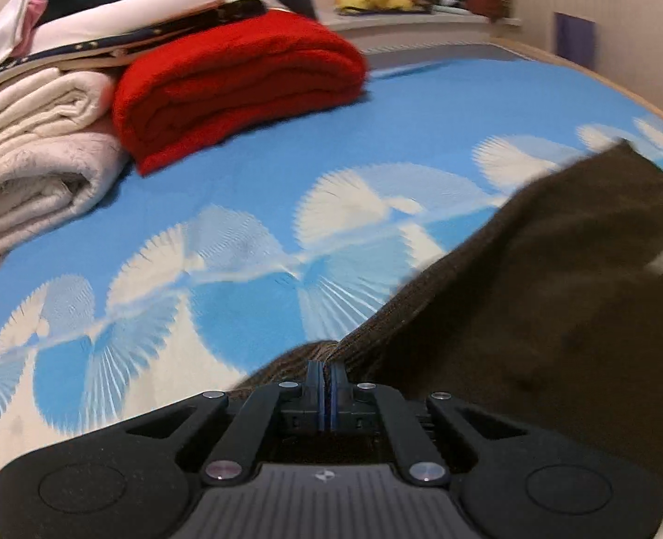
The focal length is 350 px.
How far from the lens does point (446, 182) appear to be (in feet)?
1.594

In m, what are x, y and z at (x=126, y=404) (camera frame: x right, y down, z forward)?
(-0.229, 0.149, 0.319)

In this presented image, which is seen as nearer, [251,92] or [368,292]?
[368,292]

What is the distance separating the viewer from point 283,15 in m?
0.587

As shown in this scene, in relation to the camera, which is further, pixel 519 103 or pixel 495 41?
pixel 495 41

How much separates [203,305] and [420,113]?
21.84 inches

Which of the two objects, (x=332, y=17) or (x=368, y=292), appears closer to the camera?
(x=368, y=292)

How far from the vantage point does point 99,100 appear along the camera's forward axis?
0.532m

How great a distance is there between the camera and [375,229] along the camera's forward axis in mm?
438

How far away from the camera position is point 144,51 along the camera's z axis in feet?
1.795

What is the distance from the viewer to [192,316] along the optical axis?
1.274 ft

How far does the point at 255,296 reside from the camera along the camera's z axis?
394mm

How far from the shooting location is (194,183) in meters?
0.584

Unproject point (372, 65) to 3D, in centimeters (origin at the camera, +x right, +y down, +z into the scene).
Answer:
(12.1, -59.5, 88.9)

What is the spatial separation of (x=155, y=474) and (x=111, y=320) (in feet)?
1.448

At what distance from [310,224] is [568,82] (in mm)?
936

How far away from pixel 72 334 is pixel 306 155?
47.6 centimetres
